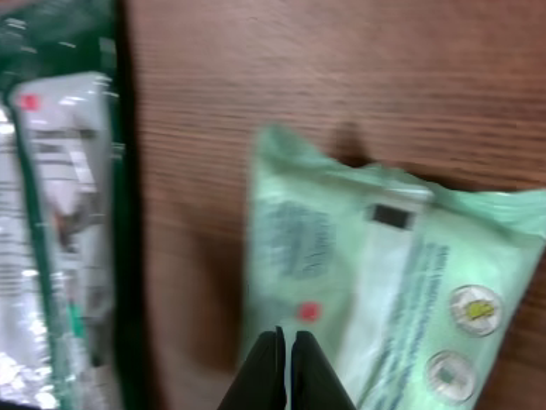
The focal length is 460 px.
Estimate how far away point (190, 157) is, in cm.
18.7
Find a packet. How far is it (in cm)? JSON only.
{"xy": [393, 258], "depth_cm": 12.0}
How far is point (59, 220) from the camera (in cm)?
22.5
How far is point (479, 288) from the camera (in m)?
0.112
